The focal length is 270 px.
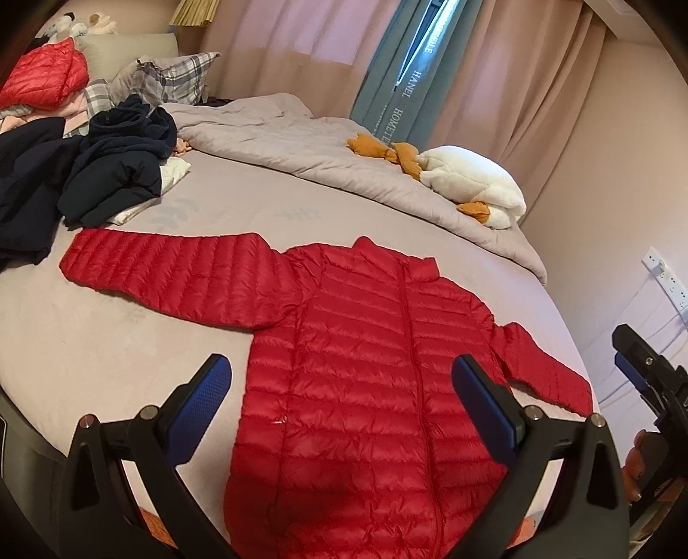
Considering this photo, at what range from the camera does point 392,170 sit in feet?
2.973

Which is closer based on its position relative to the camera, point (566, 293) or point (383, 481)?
point (383, 481)

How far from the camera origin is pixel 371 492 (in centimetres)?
20.4

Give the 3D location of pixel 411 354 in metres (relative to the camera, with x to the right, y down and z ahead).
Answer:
(0.101, 0.110, 0.378)

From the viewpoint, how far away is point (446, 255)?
0.698 meters

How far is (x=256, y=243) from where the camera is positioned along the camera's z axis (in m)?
0.390

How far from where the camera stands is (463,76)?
0.980 metres

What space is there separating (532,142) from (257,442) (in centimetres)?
184.2

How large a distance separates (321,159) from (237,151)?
10.60 inches

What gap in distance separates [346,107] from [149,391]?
4.856 ft

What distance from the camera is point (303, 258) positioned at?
438 millimetres

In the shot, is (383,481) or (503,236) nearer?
(383,481)

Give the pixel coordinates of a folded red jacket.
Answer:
(41, 80)

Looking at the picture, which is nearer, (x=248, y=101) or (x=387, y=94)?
(x=248, y=101)

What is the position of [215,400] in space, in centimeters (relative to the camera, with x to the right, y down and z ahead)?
(-5.2, 4.8, 8.9)

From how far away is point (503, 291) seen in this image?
2.206 feet

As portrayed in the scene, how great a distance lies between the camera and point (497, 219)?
2.830 ft

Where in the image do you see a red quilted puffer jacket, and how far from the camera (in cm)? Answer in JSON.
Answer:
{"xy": [366, 366], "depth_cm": 32.9}

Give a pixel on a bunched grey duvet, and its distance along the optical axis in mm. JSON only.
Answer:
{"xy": [310, 146], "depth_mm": 817}

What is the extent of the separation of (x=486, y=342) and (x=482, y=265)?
38.8cm
